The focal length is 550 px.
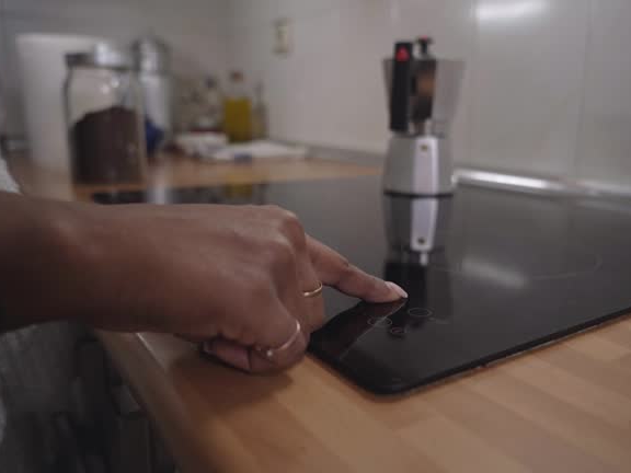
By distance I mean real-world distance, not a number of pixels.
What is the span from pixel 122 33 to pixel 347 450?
1835 mm

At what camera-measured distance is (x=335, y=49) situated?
1.38m

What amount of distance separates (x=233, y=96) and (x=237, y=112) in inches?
7.5

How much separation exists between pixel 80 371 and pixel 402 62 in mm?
603

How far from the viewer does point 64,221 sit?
0.88 ft

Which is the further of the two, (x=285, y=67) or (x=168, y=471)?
(x=285, y=67)

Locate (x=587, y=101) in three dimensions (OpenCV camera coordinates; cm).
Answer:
(42, -21, 82)

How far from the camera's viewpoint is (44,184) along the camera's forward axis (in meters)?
1.07

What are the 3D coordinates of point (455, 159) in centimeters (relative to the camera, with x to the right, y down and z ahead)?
(28, -15, 108)

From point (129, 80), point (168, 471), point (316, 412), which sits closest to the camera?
point (316, 412)

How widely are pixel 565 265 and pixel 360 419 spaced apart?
33 centimetres

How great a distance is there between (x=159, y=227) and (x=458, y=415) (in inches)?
7.3

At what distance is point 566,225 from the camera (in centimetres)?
70

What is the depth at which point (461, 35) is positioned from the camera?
3.35ft

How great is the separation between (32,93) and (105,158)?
397mm

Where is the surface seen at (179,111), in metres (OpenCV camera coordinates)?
(-0.46, -0.43, 1.91)

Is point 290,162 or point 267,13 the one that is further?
point 267,13

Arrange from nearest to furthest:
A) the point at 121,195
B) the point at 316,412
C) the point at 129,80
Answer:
the point at 316,412 → the point at 121,195 → the point at 129,80

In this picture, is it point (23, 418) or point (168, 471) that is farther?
point (23, 418)

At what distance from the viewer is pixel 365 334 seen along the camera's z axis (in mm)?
359

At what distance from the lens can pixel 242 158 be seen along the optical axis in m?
1.44

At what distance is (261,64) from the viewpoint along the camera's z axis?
178 cm

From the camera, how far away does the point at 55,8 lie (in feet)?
5.55
